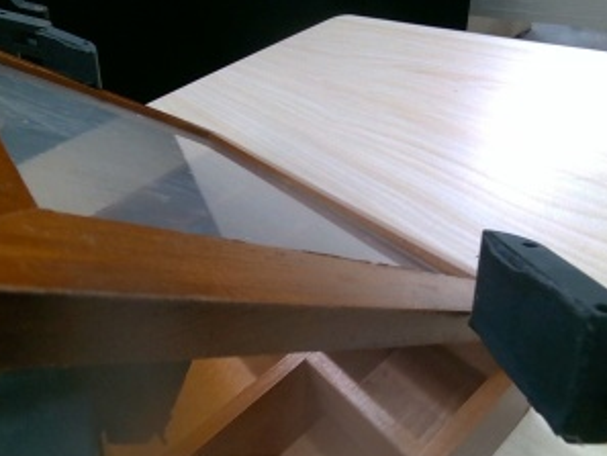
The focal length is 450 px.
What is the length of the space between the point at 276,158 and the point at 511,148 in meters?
0.199

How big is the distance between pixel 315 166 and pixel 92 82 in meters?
0.189

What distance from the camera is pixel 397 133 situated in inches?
15.81

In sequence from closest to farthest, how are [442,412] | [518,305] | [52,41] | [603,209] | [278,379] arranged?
[518,305], [278,379], [442,412], [52,41], [603,209]

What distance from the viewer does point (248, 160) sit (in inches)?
12.33

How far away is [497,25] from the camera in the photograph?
1.798m

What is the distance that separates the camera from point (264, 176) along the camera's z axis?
0.971 feet

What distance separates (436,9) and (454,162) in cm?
104.8

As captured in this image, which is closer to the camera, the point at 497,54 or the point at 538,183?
the point at 538,183

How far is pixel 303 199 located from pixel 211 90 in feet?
1.196

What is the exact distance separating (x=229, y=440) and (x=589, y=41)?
80.23 inches

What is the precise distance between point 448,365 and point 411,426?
3.7 centimetres

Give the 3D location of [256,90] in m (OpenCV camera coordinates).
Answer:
(-0.058, -0.168, 0.547)

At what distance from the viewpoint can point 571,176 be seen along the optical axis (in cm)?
31.1

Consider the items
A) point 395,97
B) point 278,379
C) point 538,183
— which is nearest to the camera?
point 278,379

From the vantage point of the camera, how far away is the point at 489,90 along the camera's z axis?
0.425 m

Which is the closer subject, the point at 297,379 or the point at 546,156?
the point at 297,379

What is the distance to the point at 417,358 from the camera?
225mm

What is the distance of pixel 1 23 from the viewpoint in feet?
0.826

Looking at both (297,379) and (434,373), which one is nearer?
(297,379)

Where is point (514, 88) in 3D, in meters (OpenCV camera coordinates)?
(0.198, -0.131, 0.418)

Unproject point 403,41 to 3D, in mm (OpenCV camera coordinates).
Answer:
(127, -236, 566)

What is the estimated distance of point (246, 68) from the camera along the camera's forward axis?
2.010 feet
